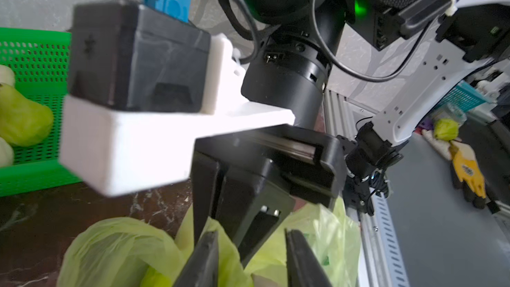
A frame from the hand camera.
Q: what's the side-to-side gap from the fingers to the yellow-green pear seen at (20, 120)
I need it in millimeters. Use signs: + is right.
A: -328
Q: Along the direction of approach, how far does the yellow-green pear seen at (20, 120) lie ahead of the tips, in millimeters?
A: 225
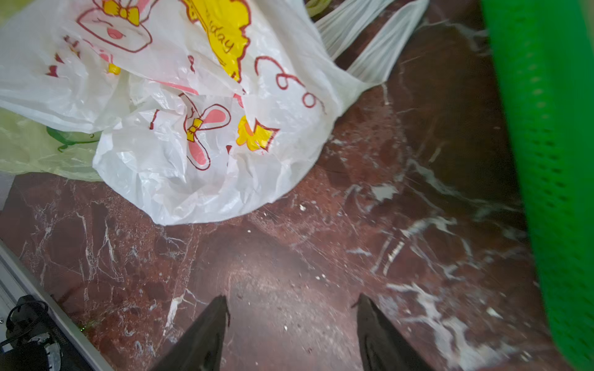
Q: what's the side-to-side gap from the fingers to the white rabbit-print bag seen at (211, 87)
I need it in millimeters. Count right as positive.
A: -70
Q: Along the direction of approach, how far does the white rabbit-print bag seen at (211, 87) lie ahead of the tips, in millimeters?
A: 135
